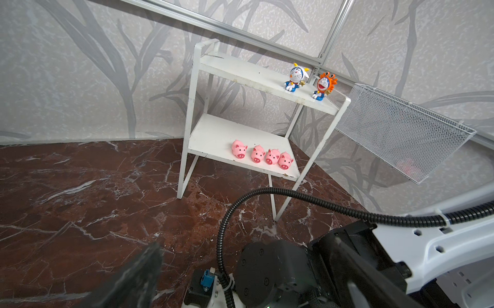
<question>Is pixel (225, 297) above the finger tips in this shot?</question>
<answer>No.</answer>
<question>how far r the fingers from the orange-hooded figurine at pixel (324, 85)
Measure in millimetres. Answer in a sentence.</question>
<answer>The orange-hooded figurine at pixel (324, 85) sits 338 millimeters from the gripper's fingertips.</answer>
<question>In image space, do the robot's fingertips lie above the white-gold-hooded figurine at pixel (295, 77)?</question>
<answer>No.</answer>
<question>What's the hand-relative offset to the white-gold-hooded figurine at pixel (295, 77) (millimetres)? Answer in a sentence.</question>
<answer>My fingers reach the white-gold-hooded figurine at pixel (295, 77) once I move 97 millimeters to the right, 60 millimeters up and 290 millimeters forward.</answer>
